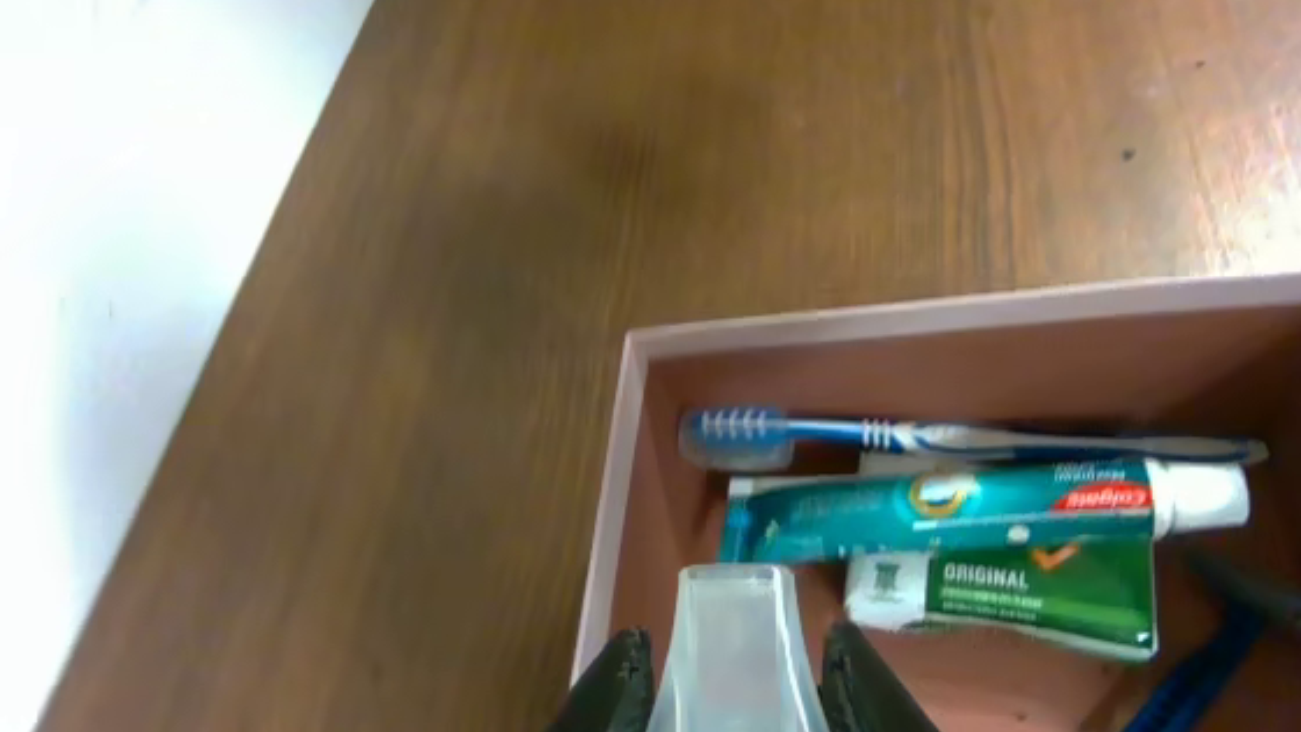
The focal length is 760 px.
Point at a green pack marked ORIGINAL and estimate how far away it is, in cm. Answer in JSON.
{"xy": [1000, 596], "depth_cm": 21.8}
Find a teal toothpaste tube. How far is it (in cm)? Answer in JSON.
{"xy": [976, 507], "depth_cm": 21.3}
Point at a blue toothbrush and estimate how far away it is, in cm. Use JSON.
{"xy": [932, 433], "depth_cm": 24.8}
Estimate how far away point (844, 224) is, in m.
0.34
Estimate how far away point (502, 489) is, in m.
0.32
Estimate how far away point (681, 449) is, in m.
0.24
